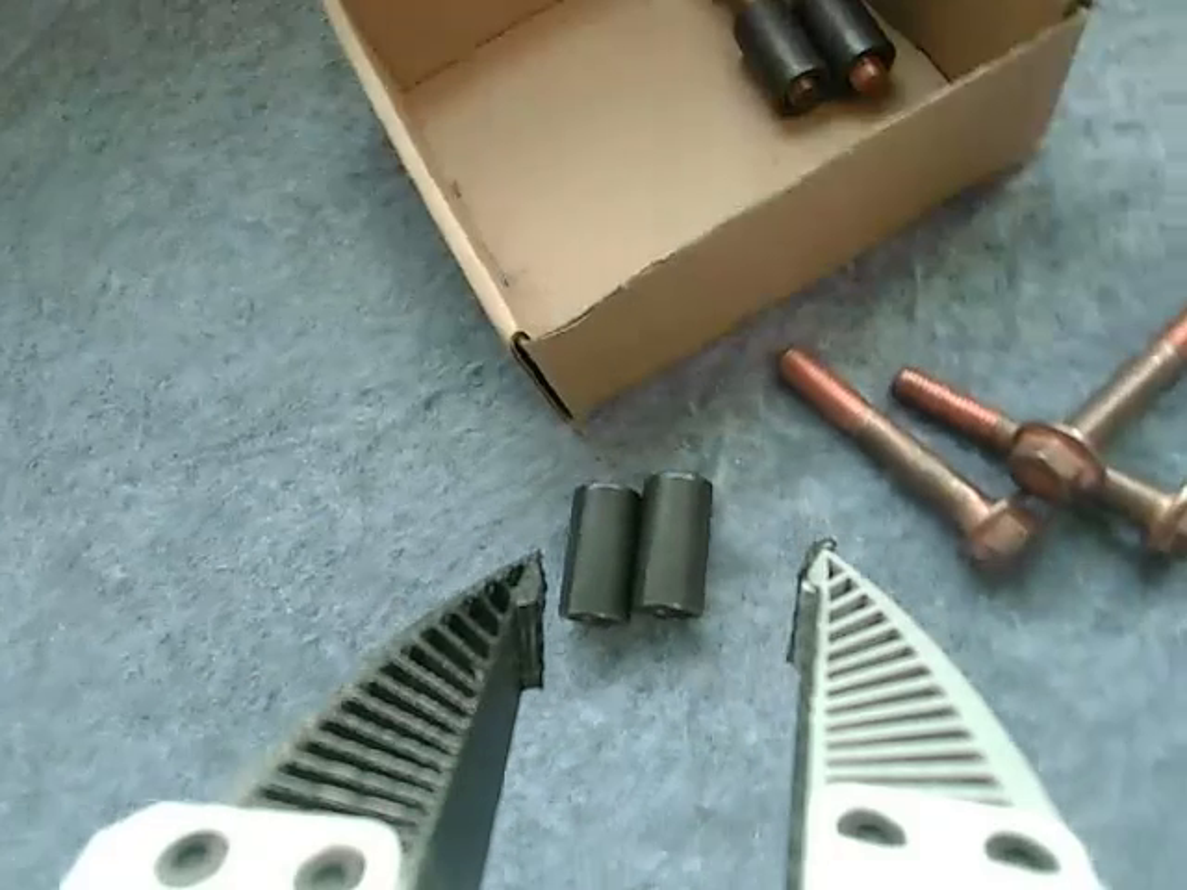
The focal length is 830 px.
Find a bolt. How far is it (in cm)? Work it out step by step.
Pixel: (995, 527)
Edges: (788, 350), (1020, 553)
Size in the image = √((1020 - 788)² + (553 - 350)²) = 308 px
Real size ≈ 7.4 cm
Distance = focal length × real size / size in the image = 830 × 7.4 / 308 = 19.9 cm
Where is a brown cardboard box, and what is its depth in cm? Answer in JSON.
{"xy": [624, 203], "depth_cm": 25.8}
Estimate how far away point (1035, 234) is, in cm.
22.3
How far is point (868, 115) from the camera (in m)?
0.247
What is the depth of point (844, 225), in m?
0.215
